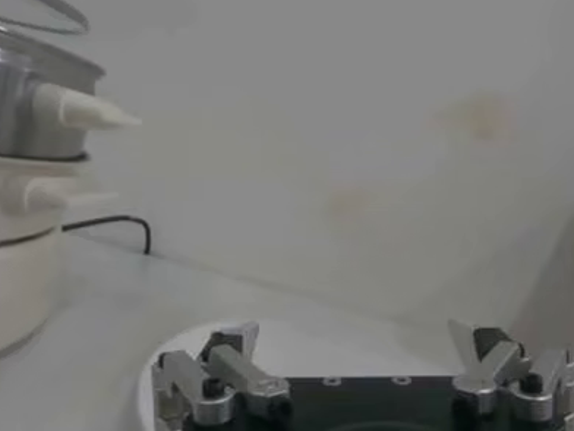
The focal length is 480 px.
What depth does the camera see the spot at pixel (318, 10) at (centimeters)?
The depth is 68.5 cm.
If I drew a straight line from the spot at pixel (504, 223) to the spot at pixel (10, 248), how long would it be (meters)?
About 0.620 m.
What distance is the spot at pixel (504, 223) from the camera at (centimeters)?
Around 69.3 cm.
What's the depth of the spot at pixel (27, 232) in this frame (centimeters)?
35.1 cm or so.
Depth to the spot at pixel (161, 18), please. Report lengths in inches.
Depth: 27.3 in.
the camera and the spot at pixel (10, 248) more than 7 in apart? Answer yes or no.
yes
